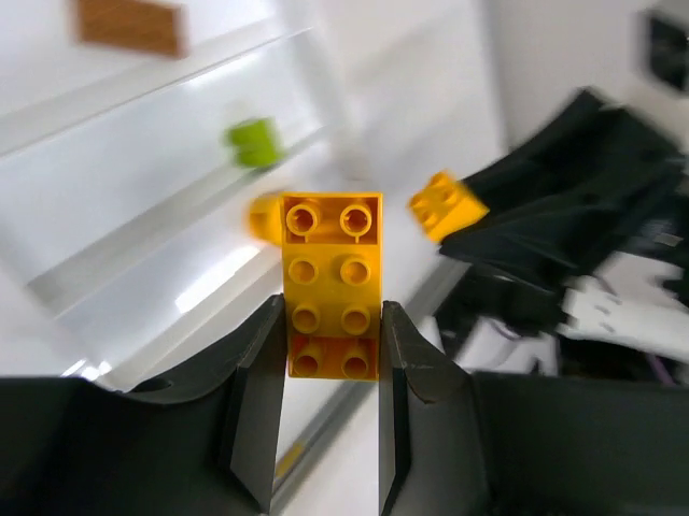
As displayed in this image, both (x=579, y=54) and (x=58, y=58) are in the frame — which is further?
(x=579, y=54)

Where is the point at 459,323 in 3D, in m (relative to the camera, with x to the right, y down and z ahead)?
(0.167, 0.089, 0.618)

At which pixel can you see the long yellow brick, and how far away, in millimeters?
(332, 282), 135 millimeters

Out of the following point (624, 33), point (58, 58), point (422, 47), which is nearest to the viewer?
point (58, 58)

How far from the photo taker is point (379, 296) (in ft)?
0.446

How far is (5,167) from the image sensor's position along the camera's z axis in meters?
0.227

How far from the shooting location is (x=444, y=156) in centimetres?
56.7

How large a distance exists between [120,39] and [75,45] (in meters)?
0.024

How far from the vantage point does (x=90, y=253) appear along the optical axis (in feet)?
0.861

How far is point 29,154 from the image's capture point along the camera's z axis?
23.4 cm

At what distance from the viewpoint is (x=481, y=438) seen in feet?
0.122

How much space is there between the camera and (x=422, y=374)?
0.270 feet

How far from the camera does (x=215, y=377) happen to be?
0.080 m

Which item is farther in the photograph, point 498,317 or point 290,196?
point 498,317

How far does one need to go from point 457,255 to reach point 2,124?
0.259 meters

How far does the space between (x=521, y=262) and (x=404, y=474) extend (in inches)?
8.41

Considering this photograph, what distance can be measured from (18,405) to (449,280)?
59.7cm

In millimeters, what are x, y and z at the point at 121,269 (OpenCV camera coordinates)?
(-147, 5, 276)
